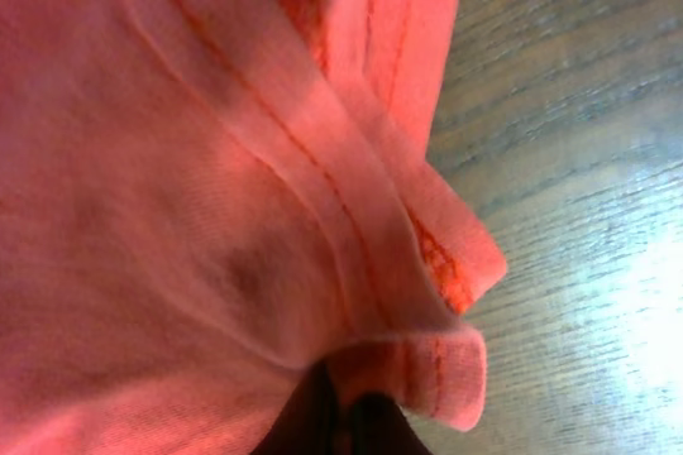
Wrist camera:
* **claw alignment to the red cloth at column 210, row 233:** left by 1.1 in and up by 1.3 in
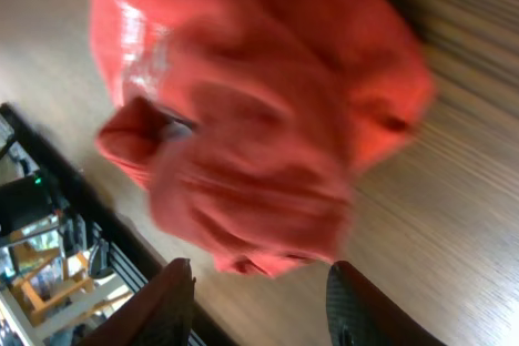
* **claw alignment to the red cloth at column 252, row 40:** left by 0.1 in and up by 1.9 in
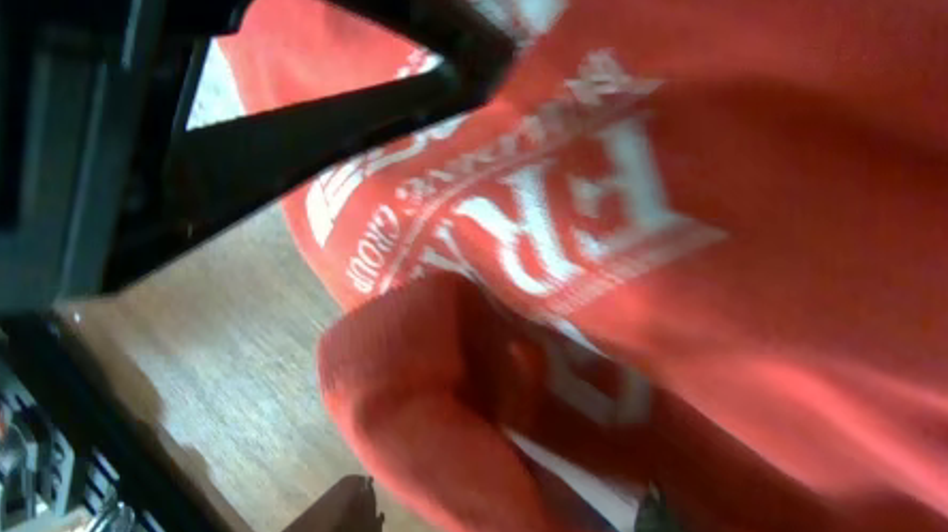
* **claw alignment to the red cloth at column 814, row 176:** right by 2.3 in and up by 1.2 in
